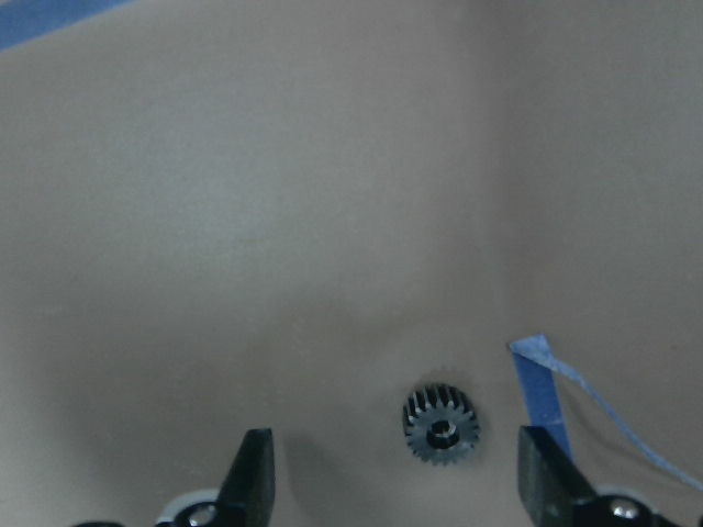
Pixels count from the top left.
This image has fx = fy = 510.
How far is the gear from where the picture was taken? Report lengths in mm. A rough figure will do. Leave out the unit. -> 151
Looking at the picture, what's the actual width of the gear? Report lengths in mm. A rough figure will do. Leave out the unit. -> 21
